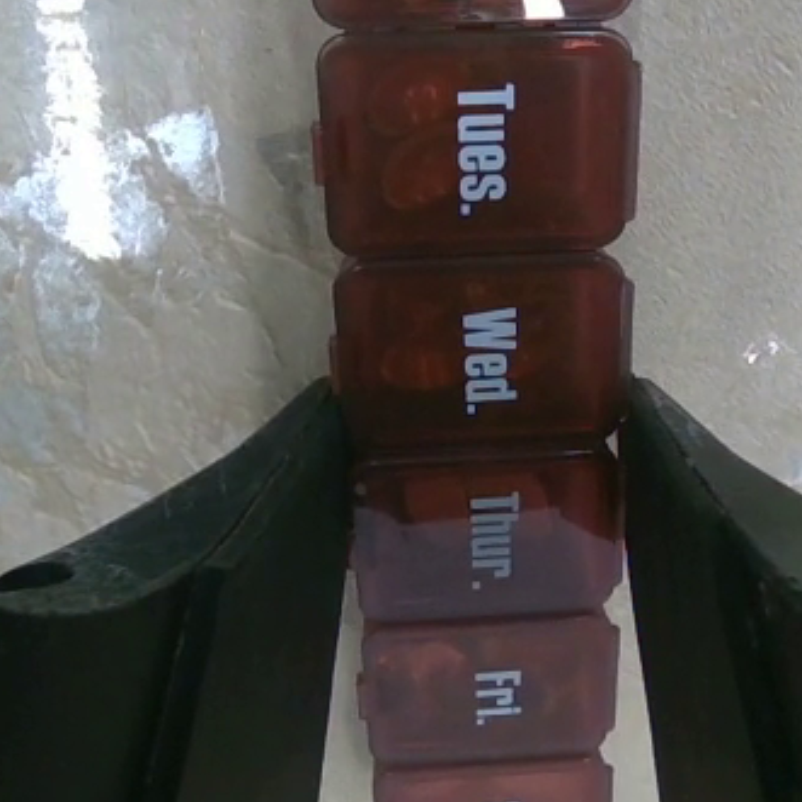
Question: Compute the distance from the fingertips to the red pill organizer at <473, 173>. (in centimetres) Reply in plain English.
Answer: 4.4cm away.

